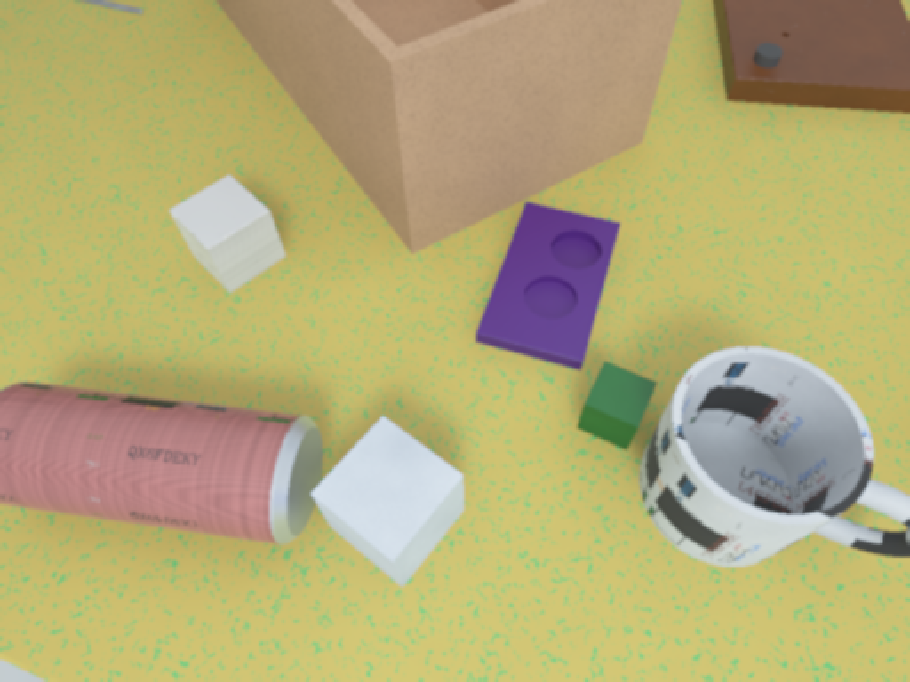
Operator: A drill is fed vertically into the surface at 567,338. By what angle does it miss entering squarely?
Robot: 0 deg
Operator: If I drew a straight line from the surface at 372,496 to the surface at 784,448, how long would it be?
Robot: 0.183 m
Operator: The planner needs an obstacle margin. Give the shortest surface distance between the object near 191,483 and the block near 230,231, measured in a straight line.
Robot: 0.081 m
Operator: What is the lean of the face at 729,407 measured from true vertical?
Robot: 2 deg
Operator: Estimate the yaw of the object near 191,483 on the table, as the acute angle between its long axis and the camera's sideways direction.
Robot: 8 deg
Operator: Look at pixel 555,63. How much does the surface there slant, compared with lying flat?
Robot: 90 deg
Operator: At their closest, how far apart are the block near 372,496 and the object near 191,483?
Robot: 0.008 m
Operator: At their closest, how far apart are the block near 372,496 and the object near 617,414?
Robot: 0.067 m
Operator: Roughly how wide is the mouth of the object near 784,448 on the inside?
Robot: 0.065 m
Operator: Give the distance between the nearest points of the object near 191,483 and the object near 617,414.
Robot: 0.117 m
